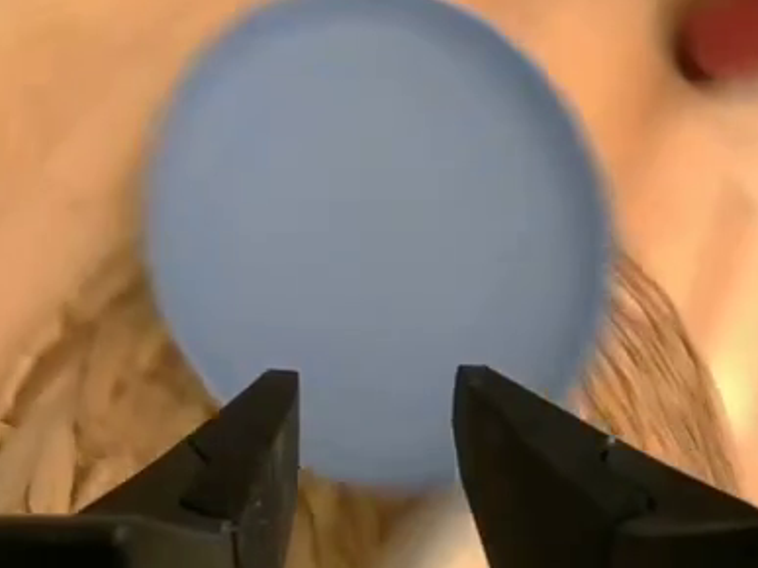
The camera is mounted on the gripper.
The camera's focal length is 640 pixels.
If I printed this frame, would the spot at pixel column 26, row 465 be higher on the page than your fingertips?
no
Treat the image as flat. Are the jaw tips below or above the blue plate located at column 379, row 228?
below
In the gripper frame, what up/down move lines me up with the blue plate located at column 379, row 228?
down: 0.8 inches
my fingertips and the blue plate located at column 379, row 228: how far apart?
6.5 inches
